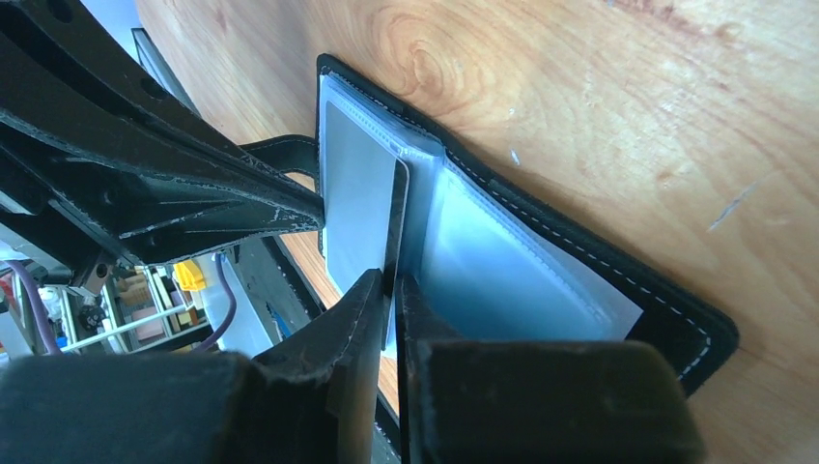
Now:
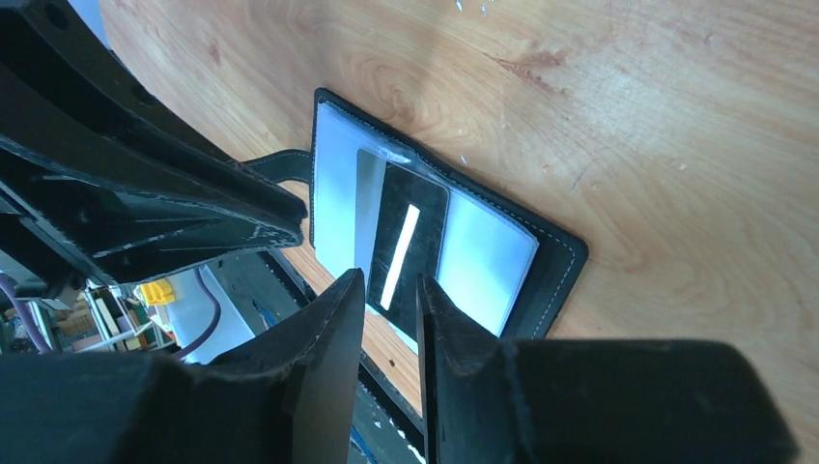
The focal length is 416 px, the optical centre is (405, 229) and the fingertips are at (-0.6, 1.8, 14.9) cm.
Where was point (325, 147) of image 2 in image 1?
[328, 134]
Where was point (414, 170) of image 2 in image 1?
[437, 171]
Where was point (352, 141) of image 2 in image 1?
[358, 126]
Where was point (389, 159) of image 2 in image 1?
[402, 155]
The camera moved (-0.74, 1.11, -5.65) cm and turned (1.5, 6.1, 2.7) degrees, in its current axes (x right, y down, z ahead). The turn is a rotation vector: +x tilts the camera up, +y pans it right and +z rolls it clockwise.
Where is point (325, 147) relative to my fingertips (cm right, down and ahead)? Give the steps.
Same point in image 1: (328, 134)
Lens distortion: small
Without the rotation = (328, 134) rotated by (-1.5, -6.1, -2.7) degrees = (277, 148)
Shift in x = 277 - 325 = -48 px
Pixels from centre = 277 - 405 = -128 px
Depth = (focal length × move right - pixels from centre × move ahead) / shift = (416 × (-0.74) - (-128) × (-5.65)) / (-48) = (-307.84 - 723.2) / (-48) = -1031.04 / (-48) = 21.5 cm
Right of the camera = (x - centre x) × depth / focal length = (325 - 405) × 21.5 / 416 = -4.1 cm
Down from the camera = (y - centre y) × depth / focal length = (147 - 229) × 21.5 / 416 = -4.2 cm
From the fingertips = (right, down, depth) - fingertips = (-4.1, -4.2, 21.5) - (-0.6, 1.8, 14.9) = (-3.5, -6.0, 6.6) cm
Between the fingers? no
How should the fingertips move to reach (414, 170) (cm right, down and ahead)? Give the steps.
Same point in image 1: (437, 171)
Lens distortion: small
Without the rotation = (437, 171) rotated by (-1.5, -6.1, -2.7) degrees = (390, 182)
Shift in x = 390 - 414 = -24 px
Pixels from centre = 390 - 405 = -15 px
Depth = (focal length × move right - pixels from centre × move ahead) / shift = (416 × (-0.74) - (-15) × (-5.65)) / (-24) = (-307.84 - 84.75) / (-24) = -392.59 / (-24) = 16.4 cm
Right of the camera = (x - centre x) × depth / focal length = (414 - 405) × 16.4 / 416 = 0.4 cm
Down from the camera = (y - centre y) × depth / focal length = (170 - 229) × 16.4 / 416 = -2.3 cm
From the fingertips = (right, down, depth) - fingertips = (0.4, -2.3, 16.4) - (-0.6, 1.8, 14.9) = (1.0, -4.1, 1.5) cm
Between the fingers? no
